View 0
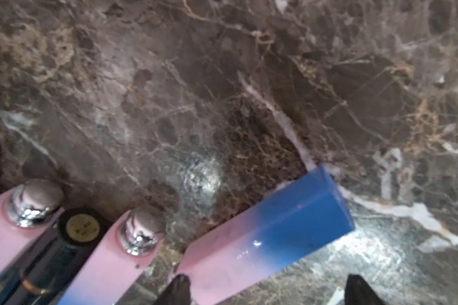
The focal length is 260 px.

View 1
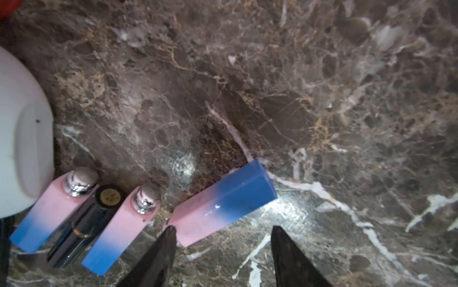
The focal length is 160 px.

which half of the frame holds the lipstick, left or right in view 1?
left
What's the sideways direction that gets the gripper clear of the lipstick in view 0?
right
